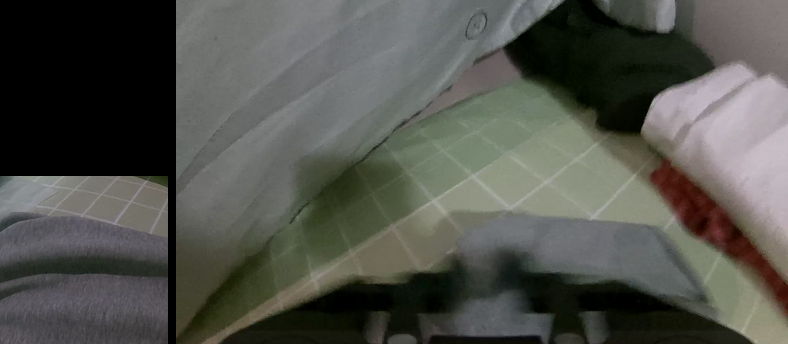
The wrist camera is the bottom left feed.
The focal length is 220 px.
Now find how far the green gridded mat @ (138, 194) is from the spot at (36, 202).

Approximately 12.8 cm

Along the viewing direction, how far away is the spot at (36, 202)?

Approximately 27.5 cm

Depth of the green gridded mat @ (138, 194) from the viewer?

Approximately 26.6 cm

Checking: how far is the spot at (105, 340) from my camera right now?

Approximately 13.2 cm

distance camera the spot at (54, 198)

Approximately 27.4 cm

